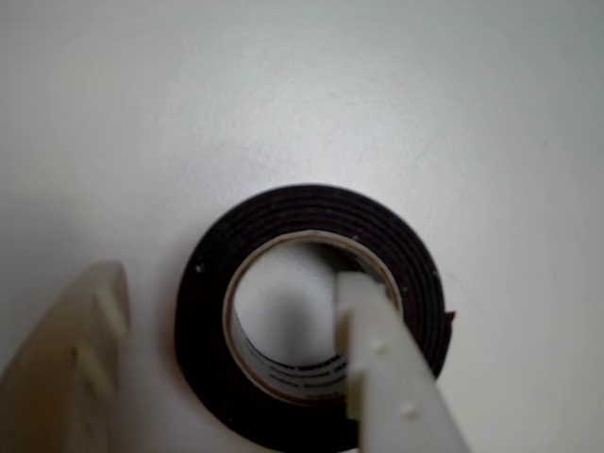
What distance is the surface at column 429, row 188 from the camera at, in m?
0.155 metres.
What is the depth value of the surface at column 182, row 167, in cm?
14.0 centimetres.
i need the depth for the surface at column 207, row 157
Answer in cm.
14.1 centimetres.
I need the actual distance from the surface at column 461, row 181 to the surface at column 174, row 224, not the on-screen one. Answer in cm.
18.8 centimetres.
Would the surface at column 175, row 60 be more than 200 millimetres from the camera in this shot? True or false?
False.
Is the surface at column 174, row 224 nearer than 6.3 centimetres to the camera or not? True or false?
False.
